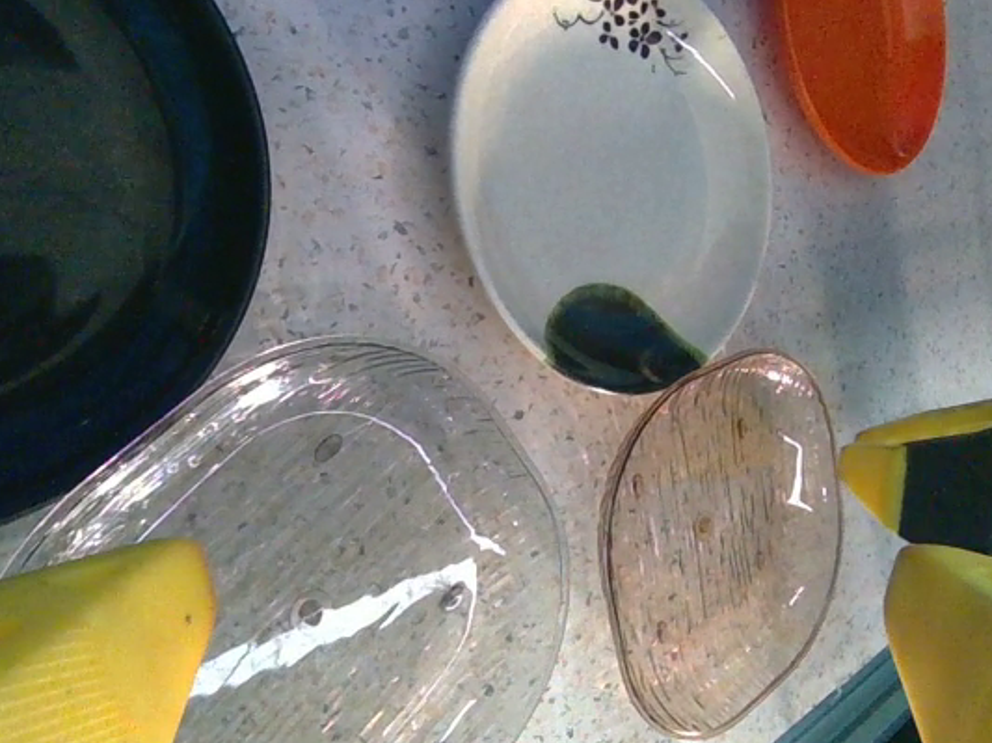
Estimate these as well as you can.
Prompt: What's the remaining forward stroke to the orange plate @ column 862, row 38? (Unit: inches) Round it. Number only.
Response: 13

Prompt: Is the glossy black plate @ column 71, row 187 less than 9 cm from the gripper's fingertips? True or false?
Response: false

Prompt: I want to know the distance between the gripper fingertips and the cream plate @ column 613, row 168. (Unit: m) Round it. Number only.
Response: 0.20

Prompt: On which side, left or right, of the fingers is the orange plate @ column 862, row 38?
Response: right

